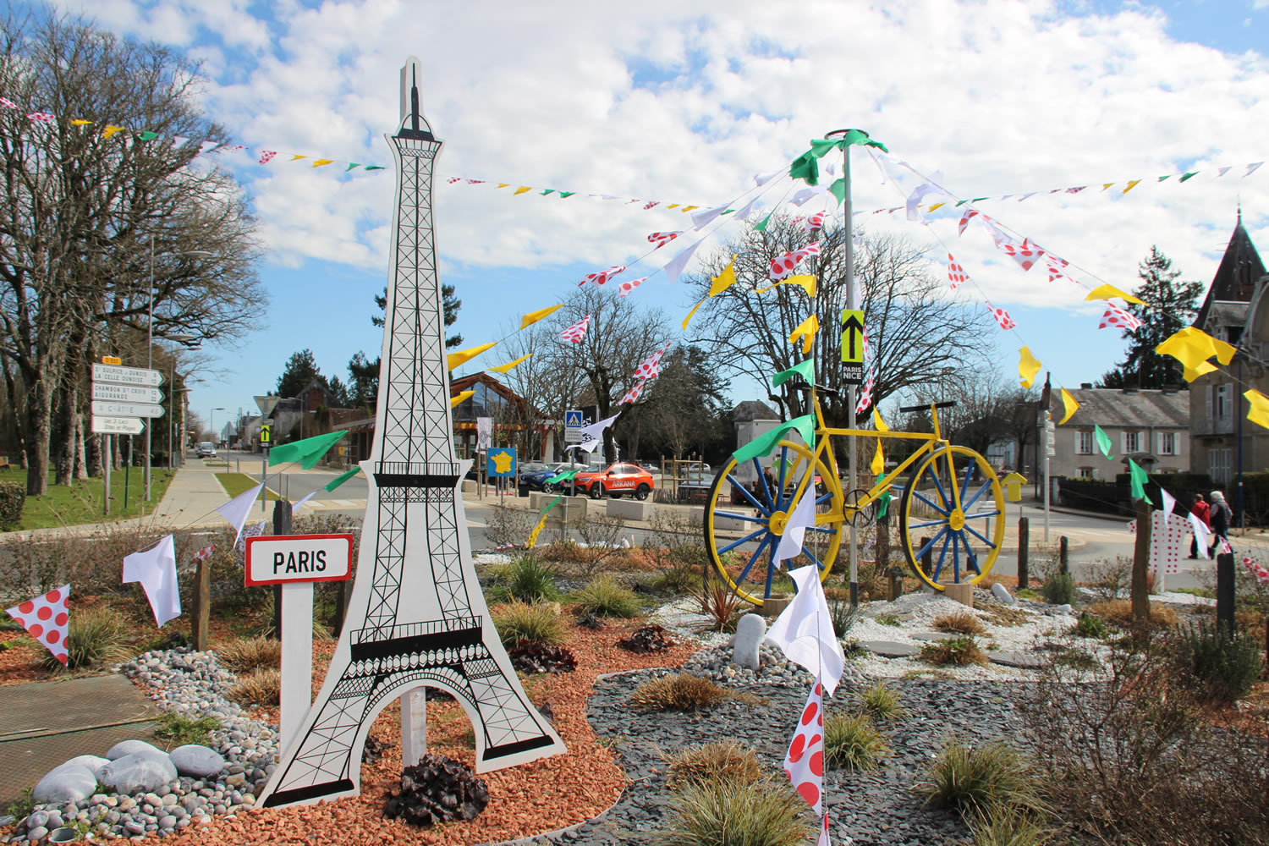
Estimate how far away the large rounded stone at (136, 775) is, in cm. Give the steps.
Edges: (99, 780), (173, 764)
Physical size ≈ 33.7 cm
Size in pixels = √((173 − 99)² + (780 − 764)²) = 76 px
Focal length ≈ 780 px
Distance from the camera = focal length × physical size ÷ size in pixels = 780 × 33.7 ÷ 76 = 345.9 cm
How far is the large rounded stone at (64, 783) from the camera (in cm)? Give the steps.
Edges: (34, 787), (97, 785)
Physical size ≈ 26.5 cm
Size in pixels = √((97 − 34)² + (787 − 785)²) = 63 px
Distance from the camera = focal length × physical size ÷ size in pixels = 780 × 26.5 ÷ 63 = 328.1 cm
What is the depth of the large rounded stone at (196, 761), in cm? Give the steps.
Edges: (169, 754), (223, 766)
Physical size ≈ 26.2 cm
Size in pixels = √((223 − 169)² + (766 − 754)²) = 55 px
Distance from the camera = focal length × physical size ÷ size in pixels = 780 × 26.2 ÷ 55 = 371.6 cm
